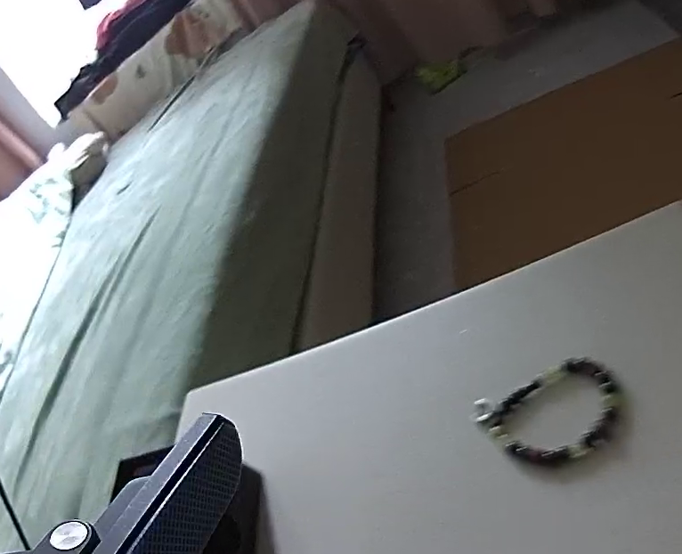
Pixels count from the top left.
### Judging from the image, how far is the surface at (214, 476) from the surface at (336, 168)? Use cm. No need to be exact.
Roughly 98 centimeters

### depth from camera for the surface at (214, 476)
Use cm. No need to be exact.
Roughly 10 centimeters

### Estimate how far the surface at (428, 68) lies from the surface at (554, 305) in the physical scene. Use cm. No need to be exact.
Roughly 144 centimeters

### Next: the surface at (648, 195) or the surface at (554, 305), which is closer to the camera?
The surface at (554, 305)

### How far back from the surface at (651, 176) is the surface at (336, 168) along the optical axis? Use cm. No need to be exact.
Roughly 19 centimeters

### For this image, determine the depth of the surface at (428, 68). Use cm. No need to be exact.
Roughly 157 centimeters

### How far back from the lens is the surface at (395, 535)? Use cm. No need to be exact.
Roughly 28 centimeters

